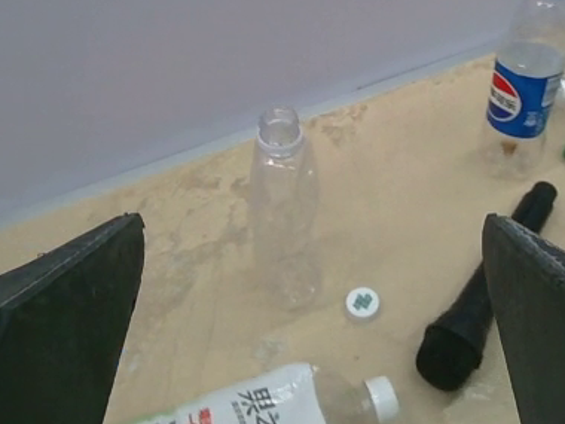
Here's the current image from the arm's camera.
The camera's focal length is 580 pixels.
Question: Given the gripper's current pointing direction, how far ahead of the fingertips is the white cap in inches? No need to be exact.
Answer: 2 inches forward.

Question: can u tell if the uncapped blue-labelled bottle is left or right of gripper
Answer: That's right.

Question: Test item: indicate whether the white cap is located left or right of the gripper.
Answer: Going by the photo, right.

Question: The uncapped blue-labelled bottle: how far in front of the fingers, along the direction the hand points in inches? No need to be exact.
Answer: About 12 inches, forward only.

